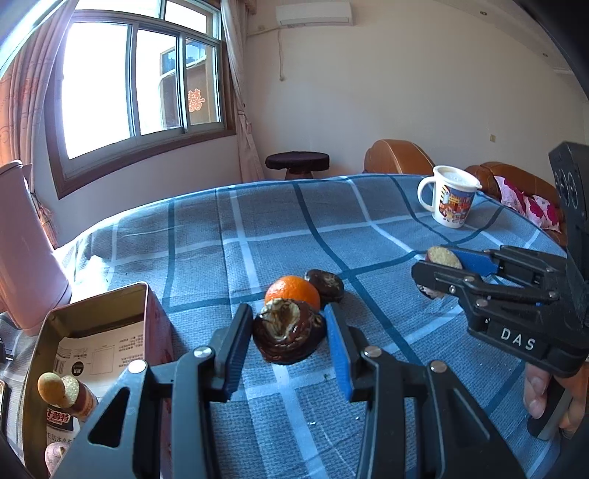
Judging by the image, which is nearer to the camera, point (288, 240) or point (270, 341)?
point (270, 341)

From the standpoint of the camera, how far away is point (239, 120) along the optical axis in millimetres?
1973

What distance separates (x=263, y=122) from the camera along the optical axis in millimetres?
2184

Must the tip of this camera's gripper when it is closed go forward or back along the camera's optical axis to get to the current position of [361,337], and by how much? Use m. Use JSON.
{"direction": "back", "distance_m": 0.041}

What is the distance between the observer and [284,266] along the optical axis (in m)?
0.260

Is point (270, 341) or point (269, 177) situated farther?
point (269, 177)

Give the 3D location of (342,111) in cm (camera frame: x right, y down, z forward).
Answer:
(55.9, -144.8, 195.1)

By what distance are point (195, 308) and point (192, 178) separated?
5.263 feet

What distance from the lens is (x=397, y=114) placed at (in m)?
1.796

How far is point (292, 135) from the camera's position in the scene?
2.214 m

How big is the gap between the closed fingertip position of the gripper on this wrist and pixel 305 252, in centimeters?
16.3

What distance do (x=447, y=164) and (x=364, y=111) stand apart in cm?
108.2

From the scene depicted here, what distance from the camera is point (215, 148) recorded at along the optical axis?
1.778 meters

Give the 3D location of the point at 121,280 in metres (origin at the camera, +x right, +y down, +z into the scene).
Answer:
(-0.228, 0.038, 0.246)

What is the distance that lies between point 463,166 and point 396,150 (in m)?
1.520

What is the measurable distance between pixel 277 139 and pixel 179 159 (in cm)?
125.0

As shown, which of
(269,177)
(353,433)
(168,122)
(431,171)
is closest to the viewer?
(353,433)

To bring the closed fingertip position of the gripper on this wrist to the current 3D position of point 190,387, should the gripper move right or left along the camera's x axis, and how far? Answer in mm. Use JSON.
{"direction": "left", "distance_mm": 31}

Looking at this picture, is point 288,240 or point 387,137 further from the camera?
point 387,137

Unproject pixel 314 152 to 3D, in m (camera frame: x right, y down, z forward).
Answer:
(0.271, -1.004, 2.099)

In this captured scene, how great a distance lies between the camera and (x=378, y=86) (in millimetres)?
1685

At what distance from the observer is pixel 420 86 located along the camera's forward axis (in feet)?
5.044

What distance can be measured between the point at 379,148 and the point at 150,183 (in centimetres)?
154.4

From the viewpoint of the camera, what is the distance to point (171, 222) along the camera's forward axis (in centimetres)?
30.8

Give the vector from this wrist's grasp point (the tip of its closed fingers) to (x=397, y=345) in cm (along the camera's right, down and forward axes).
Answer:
(9.4, 4.5, 3.4)

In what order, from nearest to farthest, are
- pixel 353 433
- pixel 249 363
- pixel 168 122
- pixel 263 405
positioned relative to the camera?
1. pixel 353 433
2. pixel 263 405
3. pixel 249 363
4. pixel 168 122

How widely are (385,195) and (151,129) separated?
1520mm
